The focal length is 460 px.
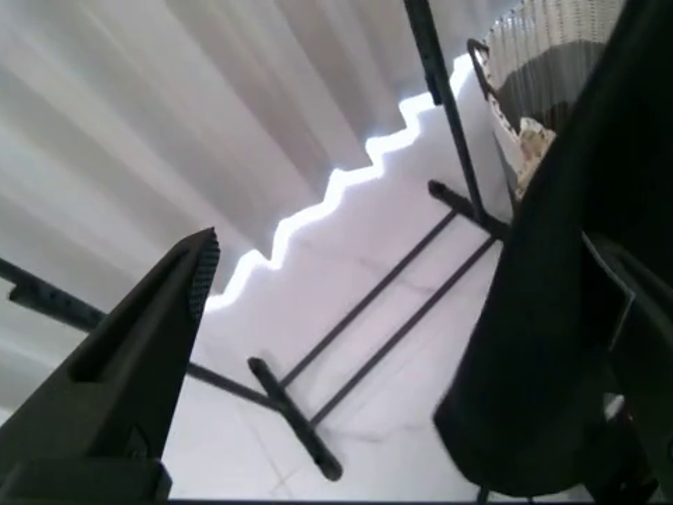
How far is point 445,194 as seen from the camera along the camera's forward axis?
1.302 metres

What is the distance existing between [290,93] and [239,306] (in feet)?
2.105

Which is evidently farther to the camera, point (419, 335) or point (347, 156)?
point (347, 156)

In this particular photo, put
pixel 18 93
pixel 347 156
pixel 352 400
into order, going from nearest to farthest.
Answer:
1. pixel 18 93
2. pixel 352 400
3. pixel 347 156

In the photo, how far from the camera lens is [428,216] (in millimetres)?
1302

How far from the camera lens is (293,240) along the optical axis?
1.443m

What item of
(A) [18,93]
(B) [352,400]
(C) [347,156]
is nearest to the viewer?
(A) [18,93]

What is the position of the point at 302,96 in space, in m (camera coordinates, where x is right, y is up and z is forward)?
(-0.095, 0.439, 1.283)

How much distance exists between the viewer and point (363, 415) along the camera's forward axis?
3.573ft

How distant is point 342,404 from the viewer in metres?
1.124

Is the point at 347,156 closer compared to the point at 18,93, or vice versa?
the point at 18,93

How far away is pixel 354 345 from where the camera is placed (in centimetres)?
119.5

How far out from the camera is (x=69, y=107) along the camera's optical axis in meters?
0.984

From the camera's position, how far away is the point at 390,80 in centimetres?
142.6

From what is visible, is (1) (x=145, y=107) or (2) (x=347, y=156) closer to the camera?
(1) (x=145, y=107)

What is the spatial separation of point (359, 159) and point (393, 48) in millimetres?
346

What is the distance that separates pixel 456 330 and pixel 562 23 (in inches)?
29.67

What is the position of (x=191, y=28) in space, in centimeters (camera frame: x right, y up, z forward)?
(-32.7, 50.6, 103.7)

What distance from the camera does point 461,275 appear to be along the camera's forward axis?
117.5 cm

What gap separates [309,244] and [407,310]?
1.287ft

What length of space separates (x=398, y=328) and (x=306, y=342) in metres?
0.263

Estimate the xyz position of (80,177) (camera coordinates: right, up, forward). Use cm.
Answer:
(-59.3, 17.4, 107.4)

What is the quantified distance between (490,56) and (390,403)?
2.650ft
